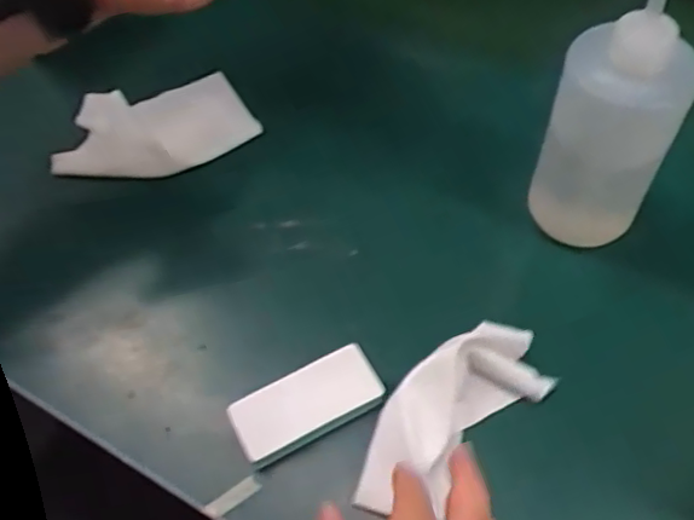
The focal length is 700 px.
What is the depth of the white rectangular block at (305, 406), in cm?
44.0
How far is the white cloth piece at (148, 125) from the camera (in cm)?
57.7
